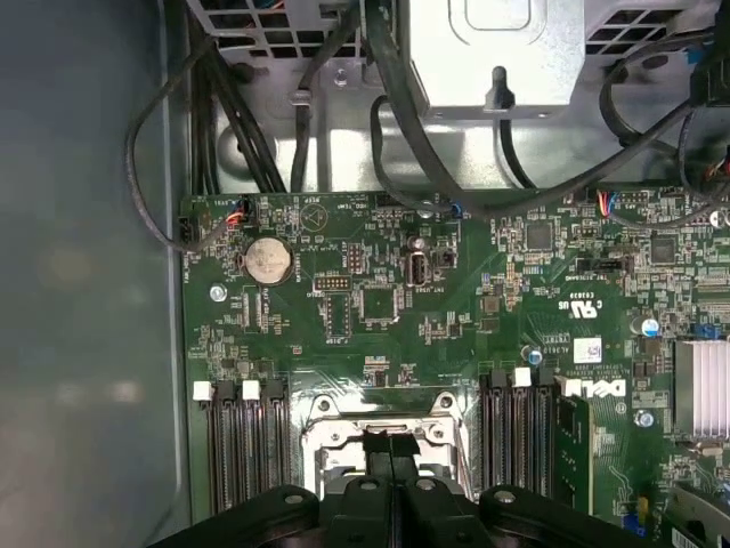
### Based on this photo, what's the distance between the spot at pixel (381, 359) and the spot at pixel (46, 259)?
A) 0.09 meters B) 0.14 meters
B

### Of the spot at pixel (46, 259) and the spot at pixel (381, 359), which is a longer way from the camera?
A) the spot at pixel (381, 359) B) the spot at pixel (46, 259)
A

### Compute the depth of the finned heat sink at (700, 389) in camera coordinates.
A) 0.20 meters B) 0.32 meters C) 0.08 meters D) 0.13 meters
A

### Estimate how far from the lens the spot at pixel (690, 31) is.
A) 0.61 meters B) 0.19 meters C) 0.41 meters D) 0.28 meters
B

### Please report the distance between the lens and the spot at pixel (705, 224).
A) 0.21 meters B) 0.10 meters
A

